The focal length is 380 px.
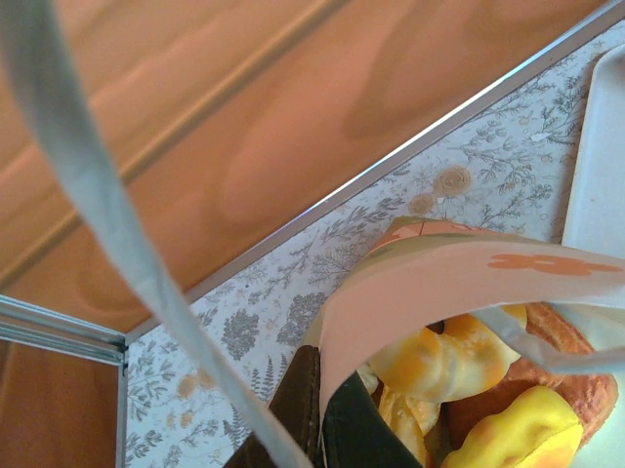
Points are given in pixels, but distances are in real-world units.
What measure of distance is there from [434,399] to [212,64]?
0.339 meters

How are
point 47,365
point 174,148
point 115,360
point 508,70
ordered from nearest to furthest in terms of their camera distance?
1. point 174,148
2. point 508,70
3. point 47,365
4. point 115,360

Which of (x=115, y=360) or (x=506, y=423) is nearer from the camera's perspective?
(x=506, y=423)

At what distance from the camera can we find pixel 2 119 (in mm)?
339

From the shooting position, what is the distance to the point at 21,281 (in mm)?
482

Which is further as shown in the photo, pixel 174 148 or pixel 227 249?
pixel 227 249

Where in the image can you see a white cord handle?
(93, 195)

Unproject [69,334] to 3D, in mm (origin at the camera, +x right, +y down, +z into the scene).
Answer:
(-359, 150, 556)

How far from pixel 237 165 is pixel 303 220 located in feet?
0.373

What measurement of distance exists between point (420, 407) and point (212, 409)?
31.3 centimetres

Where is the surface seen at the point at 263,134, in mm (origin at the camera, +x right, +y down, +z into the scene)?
(-57, -112, 432)

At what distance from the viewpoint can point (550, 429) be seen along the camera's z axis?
0.184 metres

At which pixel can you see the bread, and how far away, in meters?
[444,360], 0.179 meters

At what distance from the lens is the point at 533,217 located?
34.7cm

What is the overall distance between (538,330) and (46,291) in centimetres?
56.8

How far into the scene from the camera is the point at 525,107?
15.90 inches

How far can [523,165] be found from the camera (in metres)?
0.375

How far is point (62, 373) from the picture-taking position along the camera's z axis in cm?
53.7

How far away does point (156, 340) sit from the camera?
539 millimetres
